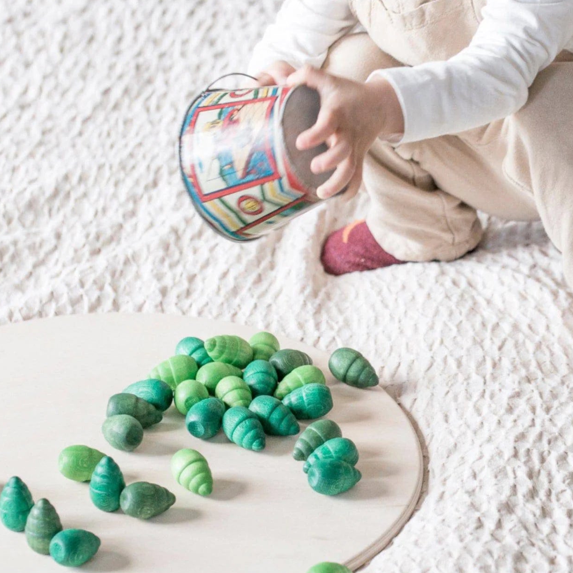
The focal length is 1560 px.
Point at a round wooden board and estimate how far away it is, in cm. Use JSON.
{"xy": [61, 409], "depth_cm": 90.2}
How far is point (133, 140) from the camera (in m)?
1.15
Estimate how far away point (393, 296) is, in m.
1.01
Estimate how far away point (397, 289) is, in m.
1.01
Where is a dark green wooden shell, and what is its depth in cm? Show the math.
Position in the image: (352, 368)
Edge pixels: (331, 355), (376, 383)
Span in pixels = sqrt((376 - 331)**2 + (383 - 355)**2) = 53 px
Physical span ~ 3.1 cm
Distance = focal length * physical span / span in pixels = 1560 * 3.1 / 53 = 91.2 cm
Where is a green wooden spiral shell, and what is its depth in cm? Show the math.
Position in the image: (134, 409)
Edge pixels: (108, 400), (162, 418)
Span in pixels = sqrt((162 - 108)**2 + (418 - 400)**2) = 57 px
Physical span ~ 3.1 cm
Distance = focal length * physical span / span in pixels = 1560 * 3.1 / 57 = 84.8 cm
